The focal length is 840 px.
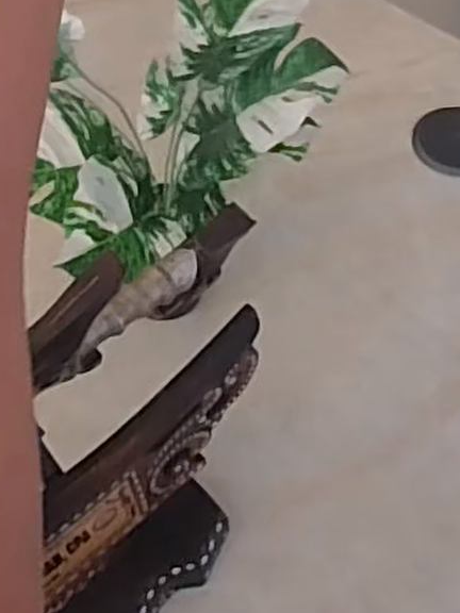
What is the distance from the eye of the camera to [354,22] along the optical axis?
120.5cm

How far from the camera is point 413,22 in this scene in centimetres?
117.5

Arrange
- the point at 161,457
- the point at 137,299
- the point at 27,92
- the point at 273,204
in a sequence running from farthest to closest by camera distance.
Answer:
1. the point at 273,204
2. the point at 161,457
3. the point at 137,299
4. the point at 27,92

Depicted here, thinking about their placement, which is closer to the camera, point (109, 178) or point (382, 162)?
point (109, 178)

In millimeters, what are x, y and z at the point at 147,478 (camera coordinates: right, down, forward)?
(-65, 135, 677)

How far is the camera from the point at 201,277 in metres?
0.64

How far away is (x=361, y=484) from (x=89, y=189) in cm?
36.8

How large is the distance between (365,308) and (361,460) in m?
0.17

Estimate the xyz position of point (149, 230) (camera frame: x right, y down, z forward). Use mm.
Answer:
(-70, -66, 726)

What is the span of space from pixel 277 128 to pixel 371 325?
29.2 cm

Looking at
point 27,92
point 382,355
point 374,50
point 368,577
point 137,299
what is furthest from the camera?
point 374,50

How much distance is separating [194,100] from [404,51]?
0.51 m

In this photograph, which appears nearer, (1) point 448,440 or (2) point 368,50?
(1) point 448,440

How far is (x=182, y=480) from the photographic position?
28.69 inches

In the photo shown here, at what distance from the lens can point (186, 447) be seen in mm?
686

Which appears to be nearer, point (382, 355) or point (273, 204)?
point (382, 355)

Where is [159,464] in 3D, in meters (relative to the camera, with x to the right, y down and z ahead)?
(-0.056, 0.124, 0.678)

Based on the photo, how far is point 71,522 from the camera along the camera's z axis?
63.7 centimetres

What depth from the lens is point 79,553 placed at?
25.94 inches

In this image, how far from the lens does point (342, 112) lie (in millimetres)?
1084

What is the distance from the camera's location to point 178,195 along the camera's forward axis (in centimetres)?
79.2

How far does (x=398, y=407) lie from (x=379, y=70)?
1.666 ft

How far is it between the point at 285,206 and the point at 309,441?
12.14 inches
